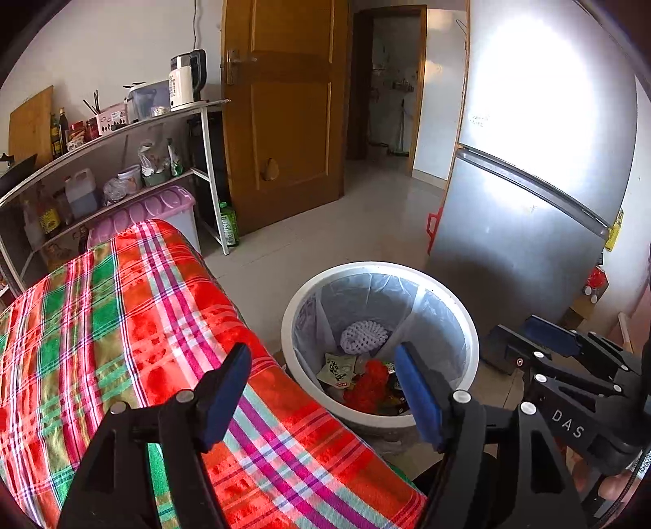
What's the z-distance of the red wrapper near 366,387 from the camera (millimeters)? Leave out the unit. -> 320
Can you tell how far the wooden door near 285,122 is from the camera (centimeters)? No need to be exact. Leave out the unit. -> 108
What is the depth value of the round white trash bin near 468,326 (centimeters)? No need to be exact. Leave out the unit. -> 27
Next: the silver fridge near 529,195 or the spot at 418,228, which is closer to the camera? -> silver fridge near 529,195
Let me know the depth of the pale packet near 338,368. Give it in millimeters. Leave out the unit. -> 379
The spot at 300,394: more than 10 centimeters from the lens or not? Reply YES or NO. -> YES
